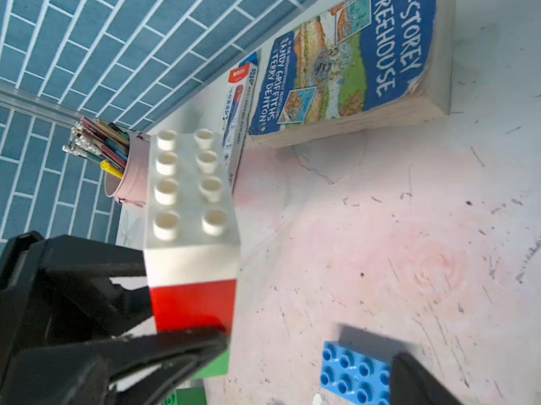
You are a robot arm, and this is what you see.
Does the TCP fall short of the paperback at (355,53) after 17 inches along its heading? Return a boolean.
false
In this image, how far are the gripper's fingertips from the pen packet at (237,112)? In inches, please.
roughly 16 inches
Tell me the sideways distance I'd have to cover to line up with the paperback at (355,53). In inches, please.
4 inches right
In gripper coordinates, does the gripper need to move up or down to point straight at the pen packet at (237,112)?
down
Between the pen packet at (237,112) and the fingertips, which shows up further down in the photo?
the fingertips
